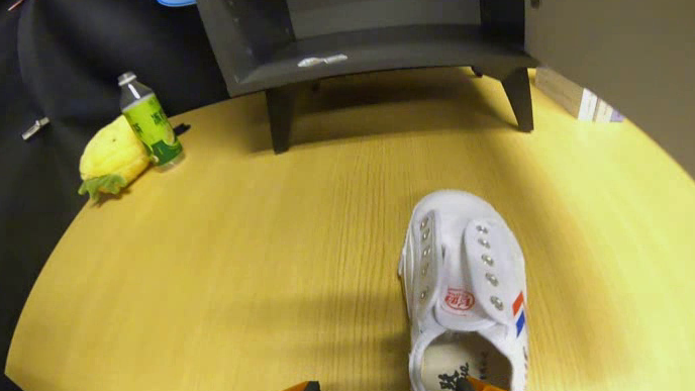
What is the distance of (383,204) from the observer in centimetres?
27.0

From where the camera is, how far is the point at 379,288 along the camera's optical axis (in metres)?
0.206

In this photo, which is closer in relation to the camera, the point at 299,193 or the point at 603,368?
the point at 603,368

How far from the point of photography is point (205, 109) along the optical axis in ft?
2.050

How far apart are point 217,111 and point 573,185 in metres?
0.587

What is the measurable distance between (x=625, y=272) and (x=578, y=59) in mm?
189

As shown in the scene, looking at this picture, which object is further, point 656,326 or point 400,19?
point 400,19

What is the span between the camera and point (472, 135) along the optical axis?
0.336m

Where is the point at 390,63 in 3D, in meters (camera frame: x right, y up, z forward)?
(0.037, 0.148, 0.294)

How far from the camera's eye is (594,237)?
202 mm

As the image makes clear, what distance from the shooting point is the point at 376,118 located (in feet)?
1.321

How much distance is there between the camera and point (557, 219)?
223mm

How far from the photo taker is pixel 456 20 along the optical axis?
1.585 feet

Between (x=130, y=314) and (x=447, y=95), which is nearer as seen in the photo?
(x=130, y=314)

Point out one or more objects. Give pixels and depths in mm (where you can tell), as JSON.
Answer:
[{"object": "shoe", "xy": [467, 317]}, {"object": "tabletop", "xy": [236, 277], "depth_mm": 238}]

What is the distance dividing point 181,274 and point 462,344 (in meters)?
0.232

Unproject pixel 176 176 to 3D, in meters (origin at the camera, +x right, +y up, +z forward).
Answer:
(-0.229, 0.038, 0.403)

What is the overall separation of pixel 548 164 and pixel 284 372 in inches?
11.96
